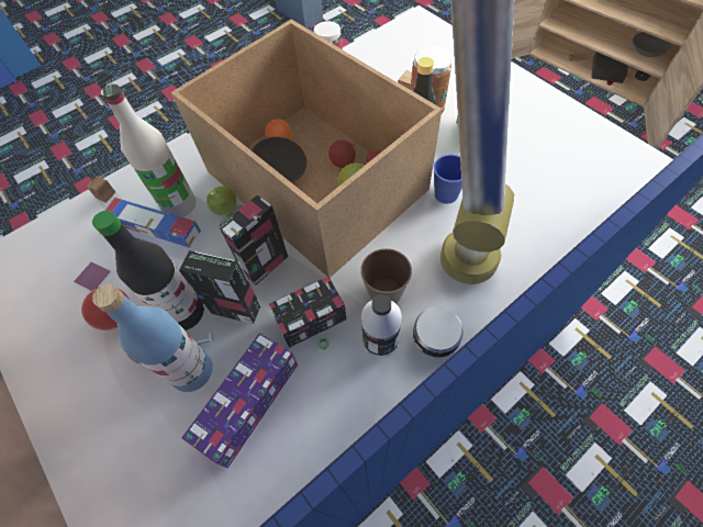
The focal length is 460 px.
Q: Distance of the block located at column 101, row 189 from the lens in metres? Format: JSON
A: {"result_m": 0.990}
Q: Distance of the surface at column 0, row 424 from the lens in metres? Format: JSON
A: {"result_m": 0.720}
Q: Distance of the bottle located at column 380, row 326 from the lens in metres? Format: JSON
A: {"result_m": 0.707}
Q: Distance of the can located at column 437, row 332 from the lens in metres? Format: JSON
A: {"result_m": 0.794}
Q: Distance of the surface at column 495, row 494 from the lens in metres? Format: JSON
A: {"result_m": 1.446}
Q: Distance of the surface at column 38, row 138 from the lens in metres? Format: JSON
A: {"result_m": 2.337}
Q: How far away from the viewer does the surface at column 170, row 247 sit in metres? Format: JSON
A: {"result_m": 0.949}
